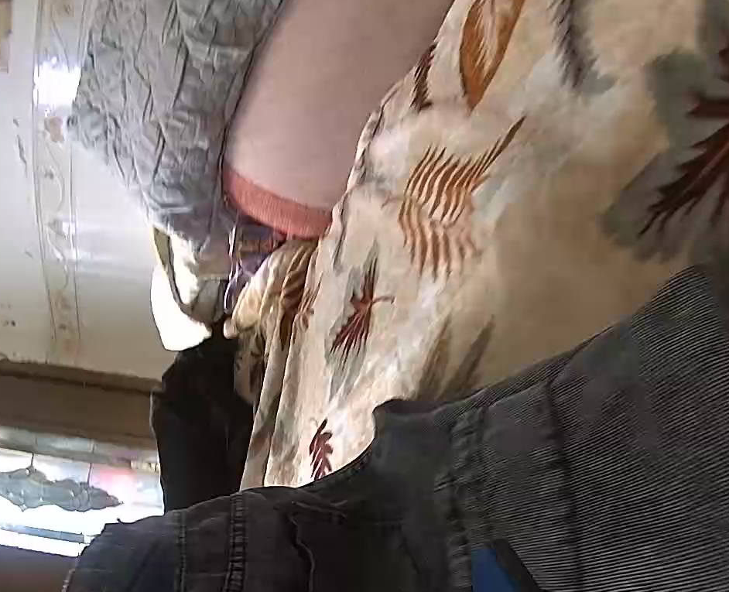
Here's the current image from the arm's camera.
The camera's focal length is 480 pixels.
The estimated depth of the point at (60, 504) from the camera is 105 centimetres.
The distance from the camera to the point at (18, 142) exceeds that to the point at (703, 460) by 70 centimetres.
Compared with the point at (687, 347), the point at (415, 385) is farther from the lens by 20 centimetres.
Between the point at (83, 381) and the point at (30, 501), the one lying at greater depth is the point at (83, 381).
